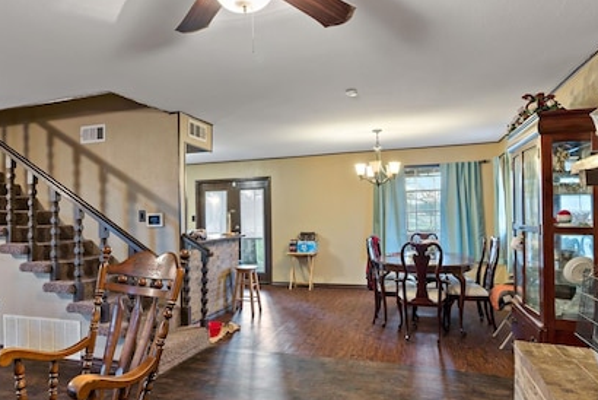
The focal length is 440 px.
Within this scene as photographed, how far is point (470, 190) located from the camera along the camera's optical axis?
731cm

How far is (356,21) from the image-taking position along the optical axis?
2.52 meters

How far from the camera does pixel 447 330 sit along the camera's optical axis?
4.92 m

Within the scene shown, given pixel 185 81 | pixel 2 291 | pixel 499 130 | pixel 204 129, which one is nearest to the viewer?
pixel 185 81

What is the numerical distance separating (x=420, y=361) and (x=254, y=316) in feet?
7.63

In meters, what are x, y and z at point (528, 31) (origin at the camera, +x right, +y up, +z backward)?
(1.36, 1.01, -2.80)

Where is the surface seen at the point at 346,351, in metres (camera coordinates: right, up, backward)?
(0.41, -1.39, -4.21)

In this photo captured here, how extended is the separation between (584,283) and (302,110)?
294 centimetres

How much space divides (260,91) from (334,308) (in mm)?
3457

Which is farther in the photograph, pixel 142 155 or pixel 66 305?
pixel 142 155

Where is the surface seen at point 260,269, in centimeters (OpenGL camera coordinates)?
(-75, -128, -829)

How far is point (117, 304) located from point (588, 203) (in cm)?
316

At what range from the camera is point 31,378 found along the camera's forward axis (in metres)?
3.32

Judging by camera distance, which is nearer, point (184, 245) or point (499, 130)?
point (184, 245)

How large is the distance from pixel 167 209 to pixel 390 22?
2982mm

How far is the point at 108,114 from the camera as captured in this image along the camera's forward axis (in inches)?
187

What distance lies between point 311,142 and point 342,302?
2.39 meters

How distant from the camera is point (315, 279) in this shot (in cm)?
799

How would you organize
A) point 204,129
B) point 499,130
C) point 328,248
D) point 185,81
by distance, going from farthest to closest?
point 328,248 > point 499,130 > point 204,129 > point 185,81

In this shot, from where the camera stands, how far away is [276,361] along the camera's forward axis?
389cm

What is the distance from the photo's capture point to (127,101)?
4.64 m

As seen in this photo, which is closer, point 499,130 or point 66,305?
point 66,305

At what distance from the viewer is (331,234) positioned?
7.96 meters
